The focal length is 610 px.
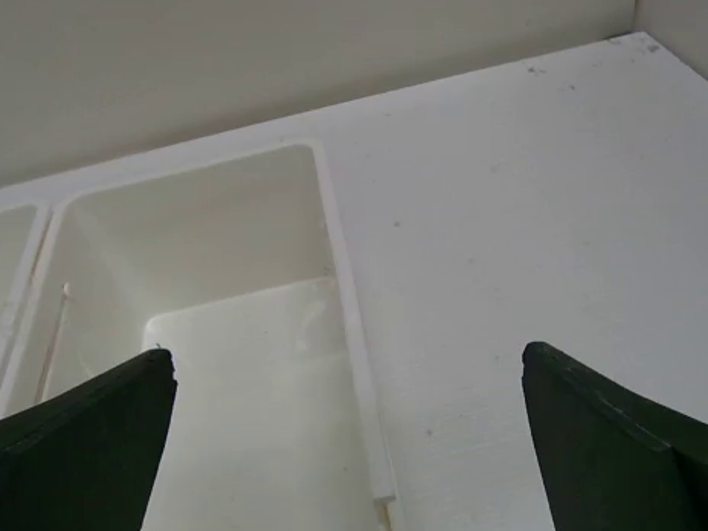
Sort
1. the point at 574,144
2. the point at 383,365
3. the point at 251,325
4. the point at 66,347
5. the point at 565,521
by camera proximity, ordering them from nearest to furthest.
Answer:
the point at 565,521 < the point at 66,347 < the point at 383,365 < the point at 251,325 < the point at 574,144

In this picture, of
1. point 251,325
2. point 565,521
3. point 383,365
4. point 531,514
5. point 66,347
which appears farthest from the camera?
point 251,325

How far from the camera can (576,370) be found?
117 millimetres

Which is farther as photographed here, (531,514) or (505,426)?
(505,426)

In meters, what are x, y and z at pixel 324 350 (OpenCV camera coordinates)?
(-0.016, 0.047, 0.331)

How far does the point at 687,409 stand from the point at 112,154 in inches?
18.74

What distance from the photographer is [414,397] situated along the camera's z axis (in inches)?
11.98

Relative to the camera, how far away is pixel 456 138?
18.15 inches

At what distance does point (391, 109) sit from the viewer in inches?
19.96

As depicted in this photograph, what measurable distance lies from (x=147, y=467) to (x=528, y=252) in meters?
0.281

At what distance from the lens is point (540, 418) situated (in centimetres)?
13.0

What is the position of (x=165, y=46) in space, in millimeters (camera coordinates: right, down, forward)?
(-148, -172, 478)

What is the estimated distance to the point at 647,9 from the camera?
1.710 feet

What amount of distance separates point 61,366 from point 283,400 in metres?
0.106

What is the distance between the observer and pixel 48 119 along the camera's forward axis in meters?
0.499

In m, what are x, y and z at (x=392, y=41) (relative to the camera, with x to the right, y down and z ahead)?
(0.033, -0.189, 0.513)

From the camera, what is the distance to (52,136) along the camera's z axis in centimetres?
50.9

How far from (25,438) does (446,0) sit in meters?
0.492

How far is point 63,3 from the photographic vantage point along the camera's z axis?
17.44 inches

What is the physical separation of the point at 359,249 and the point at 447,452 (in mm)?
153

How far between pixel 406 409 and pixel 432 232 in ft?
0.430

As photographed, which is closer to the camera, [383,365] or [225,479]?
[225,479]
